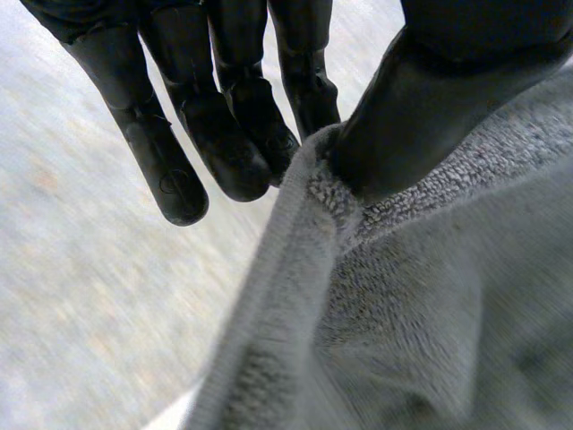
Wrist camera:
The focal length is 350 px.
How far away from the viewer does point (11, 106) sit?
Approx. 20.5 inches

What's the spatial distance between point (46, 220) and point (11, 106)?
Approx. 7.1 inches

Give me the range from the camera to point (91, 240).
Approx. 21.4 inches

